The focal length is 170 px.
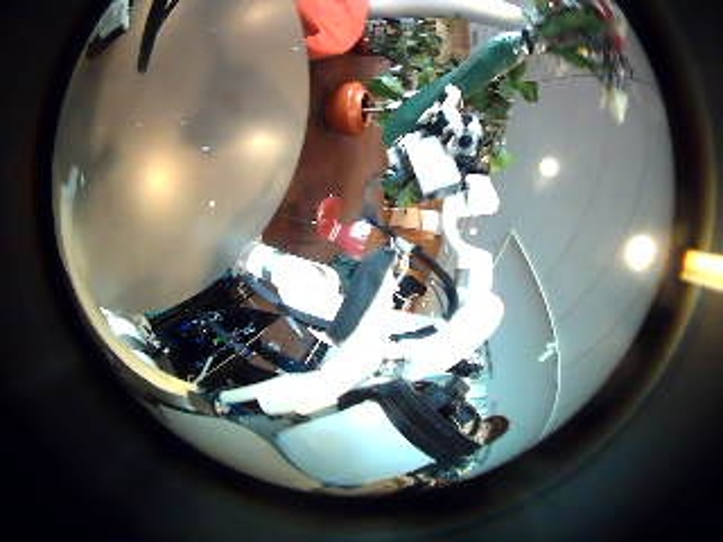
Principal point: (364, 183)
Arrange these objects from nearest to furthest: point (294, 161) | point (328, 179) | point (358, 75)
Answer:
point (294, 161)
point (328, 179)
point (358, 75)

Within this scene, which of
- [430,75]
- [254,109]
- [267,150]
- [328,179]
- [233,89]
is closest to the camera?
[233,89]

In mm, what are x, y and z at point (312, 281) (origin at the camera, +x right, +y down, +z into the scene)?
(-127, 240, 375)

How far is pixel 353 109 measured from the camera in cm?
173.7

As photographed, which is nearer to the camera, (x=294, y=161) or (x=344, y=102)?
(x=294, y=161)

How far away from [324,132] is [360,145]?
1.352 m

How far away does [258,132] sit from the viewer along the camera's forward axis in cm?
38.8

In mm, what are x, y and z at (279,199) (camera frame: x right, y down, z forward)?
(-263, 51, 493)

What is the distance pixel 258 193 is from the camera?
414mm

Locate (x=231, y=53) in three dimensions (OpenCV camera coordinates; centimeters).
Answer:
(-29.5, -28.9, 25.1)

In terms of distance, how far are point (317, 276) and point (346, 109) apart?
5.522 feet

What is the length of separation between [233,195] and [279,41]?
0.442m

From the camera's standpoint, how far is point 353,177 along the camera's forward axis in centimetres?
319.2

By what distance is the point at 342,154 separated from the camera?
2.640 m

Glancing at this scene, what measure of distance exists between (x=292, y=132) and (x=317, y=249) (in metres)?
2.071

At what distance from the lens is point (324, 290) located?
14.30 inches

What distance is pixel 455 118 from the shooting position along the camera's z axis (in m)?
0.168

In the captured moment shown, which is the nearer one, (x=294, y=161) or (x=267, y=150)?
(x=267, y=150)

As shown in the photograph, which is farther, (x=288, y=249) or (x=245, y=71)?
(x=288, y=249)

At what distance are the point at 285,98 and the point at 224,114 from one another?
213 millimetres

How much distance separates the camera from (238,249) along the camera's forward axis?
1.160ft

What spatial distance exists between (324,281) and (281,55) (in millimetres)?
633

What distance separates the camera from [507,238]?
2172 millimetres
